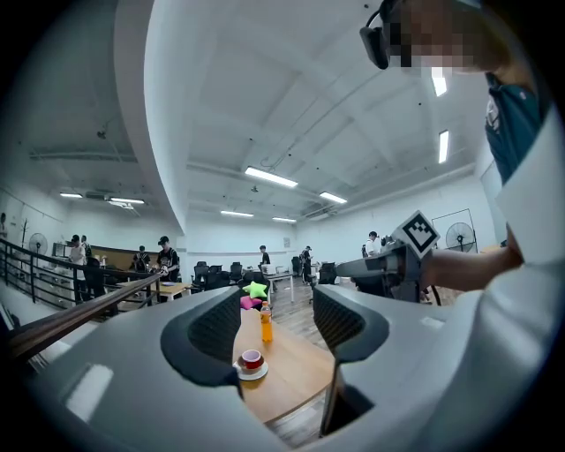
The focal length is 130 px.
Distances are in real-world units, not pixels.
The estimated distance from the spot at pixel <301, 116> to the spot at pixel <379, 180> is 3696 millimetres.
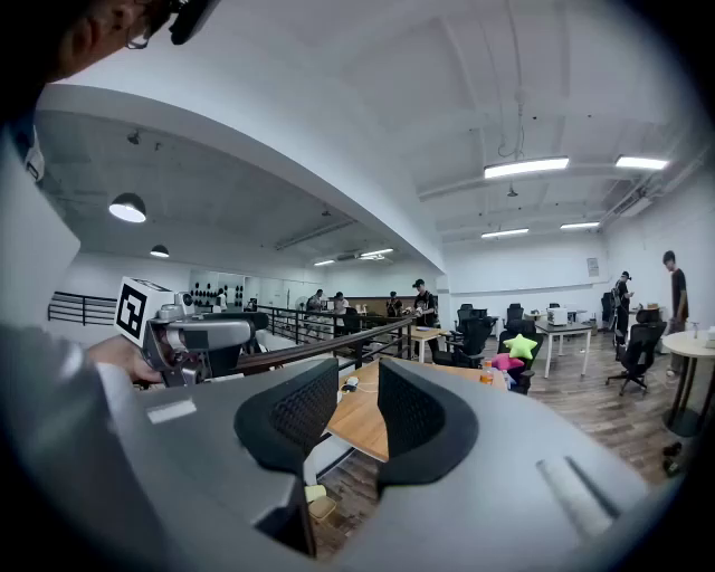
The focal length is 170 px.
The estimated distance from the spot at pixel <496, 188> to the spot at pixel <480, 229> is 1641 millimetres.
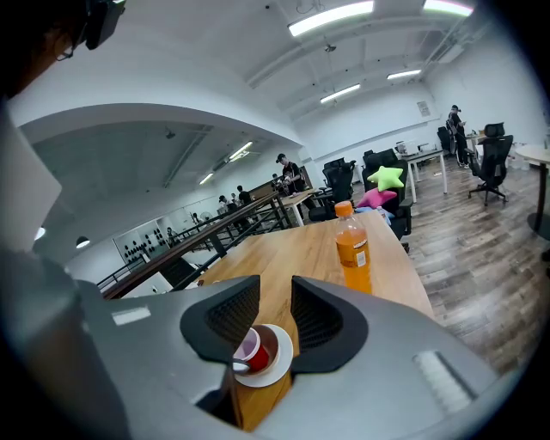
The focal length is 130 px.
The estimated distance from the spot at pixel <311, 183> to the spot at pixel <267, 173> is 2126 millimetres.
